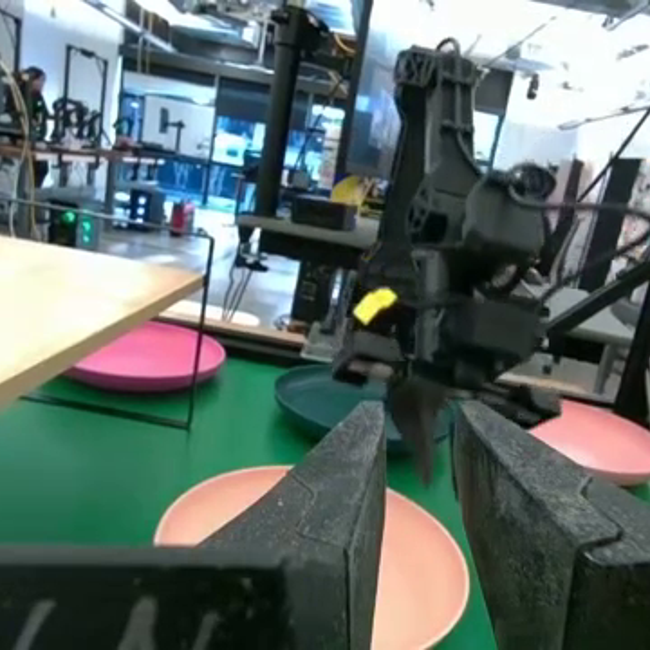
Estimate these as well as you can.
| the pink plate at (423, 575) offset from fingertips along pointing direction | 8 inches. |
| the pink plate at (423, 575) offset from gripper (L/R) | Right: 1 inch. |
